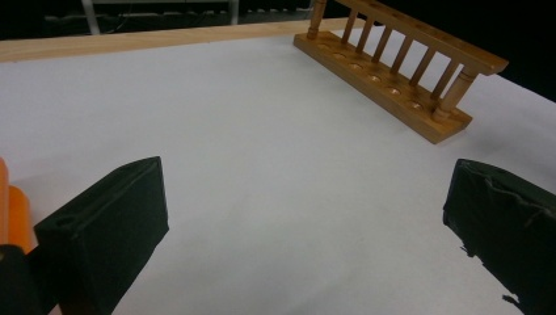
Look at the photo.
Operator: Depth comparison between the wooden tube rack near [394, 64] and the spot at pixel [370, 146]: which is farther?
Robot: The wooden tube rack near [394, 64] is more distant.
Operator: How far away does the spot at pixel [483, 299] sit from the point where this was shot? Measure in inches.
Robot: 6.9 inches.
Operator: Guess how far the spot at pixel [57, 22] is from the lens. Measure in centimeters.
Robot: The depth is 164.5 centimeters.
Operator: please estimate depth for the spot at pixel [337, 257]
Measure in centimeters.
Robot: The depth is 18.0 centimeters.
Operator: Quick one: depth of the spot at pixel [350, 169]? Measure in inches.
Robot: Maybe 9.5 inches.
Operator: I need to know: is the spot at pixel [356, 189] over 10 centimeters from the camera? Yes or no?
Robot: Yes
